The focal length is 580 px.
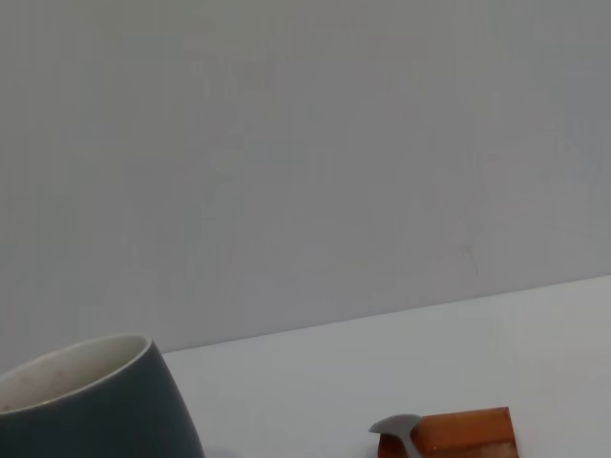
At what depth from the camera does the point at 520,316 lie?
428 mm

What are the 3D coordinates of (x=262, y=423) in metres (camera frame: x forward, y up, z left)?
(0.357, -0.119, 0.031)

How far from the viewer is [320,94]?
45.5cm

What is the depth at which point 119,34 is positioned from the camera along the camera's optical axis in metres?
0.46

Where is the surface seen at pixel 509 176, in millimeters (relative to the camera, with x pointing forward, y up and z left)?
(458, 43, -155)

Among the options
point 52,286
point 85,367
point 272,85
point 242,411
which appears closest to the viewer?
point 85,367

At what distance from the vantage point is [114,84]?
1.545ft

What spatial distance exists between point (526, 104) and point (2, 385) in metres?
0.39

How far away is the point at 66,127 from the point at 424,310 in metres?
0.34

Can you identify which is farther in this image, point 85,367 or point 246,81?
point 246,81

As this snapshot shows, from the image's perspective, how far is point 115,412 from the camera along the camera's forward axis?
0.761ft

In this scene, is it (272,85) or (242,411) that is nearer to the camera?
(242,411)

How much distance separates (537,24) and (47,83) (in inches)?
15.16

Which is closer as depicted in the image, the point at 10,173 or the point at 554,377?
the point at 554,377

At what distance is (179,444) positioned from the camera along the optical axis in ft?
0.83

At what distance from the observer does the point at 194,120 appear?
18.59 inches

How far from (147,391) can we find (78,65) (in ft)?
1.06

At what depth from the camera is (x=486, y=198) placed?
465 mm

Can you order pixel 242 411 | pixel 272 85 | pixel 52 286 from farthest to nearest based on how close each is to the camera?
pixel 52 286 → pixel 272 85 → pixel 242 411

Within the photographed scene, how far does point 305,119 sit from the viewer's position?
0.46m

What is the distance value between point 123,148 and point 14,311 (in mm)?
198

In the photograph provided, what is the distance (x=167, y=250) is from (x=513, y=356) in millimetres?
297

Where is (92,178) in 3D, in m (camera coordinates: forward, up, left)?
(0.497, 0.044, 0.188)
